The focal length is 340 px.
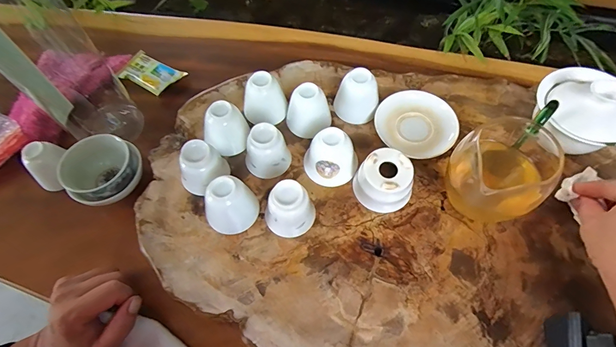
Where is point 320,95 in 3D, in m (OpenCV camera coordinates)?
(0.013, -0.085, 0.372)

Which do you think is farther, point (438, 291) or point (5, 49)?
point (5, 49)

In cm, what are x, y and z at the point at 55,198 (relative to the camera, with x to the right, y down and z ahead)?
(-31.8, 3.2, 42.8)

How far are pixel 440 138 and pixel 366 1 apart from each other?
483 millimetres

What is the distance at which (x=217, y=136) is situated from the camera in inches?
14.80

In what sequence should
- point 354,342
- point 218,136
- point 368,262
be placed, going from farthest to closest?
point 218,136 > point 368,262 > point 354,342

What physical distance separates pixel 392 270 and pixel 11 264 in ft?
1.360

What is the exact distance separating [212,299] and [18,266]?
0.245 meters

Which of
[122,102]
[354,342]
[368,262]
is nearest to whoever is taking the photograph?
[354,342]

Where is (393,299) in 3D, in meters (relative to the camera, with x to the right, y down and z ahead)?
(0.079, 0.116, 0.315)

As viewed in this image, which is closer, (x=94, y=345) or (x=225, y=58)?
(x=94, y=345)

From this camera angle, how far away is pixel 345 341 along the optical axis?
29.4 cm

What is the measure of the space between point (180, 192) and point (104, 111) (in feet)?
0.751

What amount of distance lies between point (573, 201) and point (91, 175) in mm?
531

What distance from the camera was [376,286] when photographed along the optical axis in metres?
0.322

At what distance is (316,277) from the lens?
326mm

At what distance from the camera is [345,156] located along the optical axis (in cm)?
35.3

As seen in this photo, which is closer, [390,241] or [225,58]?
[390,241]

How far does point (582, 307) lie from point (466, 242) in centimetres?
10.7

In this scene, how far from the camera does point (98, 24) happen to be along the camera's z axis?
59.5 centimetres

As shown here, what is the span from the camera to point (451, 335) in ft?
0.973

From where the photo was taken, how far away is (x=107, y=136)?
0.394 m

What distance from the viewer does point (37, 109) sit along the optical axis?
0.457 meters
